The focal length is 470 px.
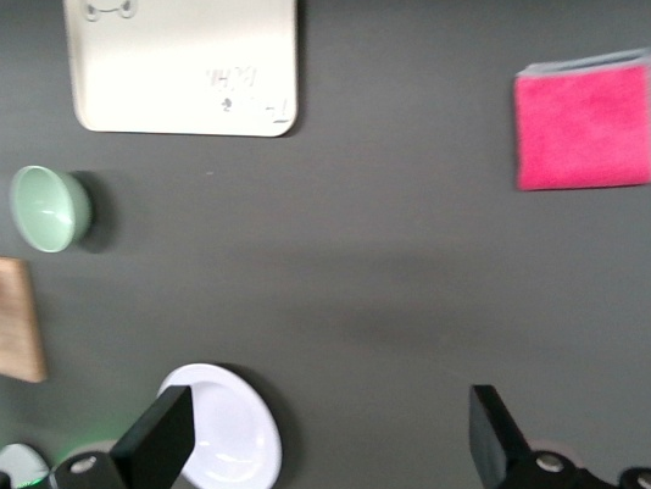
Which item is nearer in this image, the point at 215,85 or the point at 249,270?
the point at 215,85

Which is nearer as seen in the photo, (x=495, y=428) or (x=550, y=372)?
(x=495, y=428)

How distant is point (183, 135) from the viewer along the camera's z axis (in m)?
0.67

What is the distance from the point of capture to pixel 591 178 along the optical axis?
43.6 cm

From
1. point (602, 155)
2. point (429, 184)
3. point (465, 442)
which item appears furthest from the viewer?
point (465, 442)

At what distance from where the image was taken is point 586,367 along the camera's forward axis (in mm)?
492

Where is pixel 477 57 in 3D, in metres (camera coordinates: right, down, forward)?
(0.157, -0.193, 0.473)

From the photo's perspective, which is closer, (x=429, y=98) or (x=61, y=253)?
(x=429, y=98)

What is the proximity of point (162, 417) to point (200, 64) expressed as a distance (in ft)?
1.90

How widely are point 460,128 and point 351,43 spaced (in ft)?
0.52

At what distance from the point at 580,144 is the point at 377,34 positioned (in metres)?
0.24

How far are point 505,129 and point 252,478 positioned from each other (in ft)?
1.96

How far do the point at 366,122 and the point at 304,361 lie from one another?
1.096 feet

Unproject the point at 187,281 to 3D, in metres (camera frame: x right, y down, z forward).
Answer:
(-0.207, 0.055, 0.724)

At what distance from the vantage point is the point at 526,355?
20.43 inches

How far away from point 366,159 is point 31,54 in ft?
1.95

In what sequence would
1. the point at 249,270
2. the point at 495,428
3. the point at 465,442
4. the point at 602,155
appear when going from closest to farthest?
the point at 495,428 → the point at 602,155 → the point at 465,442 → the point at 249,270

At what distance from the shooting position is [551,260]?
485mm

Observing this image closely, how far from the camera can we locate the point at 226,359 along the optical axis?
0.72m

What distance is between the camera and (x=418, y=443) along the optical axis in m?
0.61

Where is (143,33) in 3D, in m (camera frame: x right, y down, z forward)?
(-0.250, -0.291, 0.655)

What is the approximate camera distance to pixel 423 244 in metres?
0.54

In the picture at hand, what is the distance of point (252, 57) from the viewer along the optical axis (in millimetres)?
587
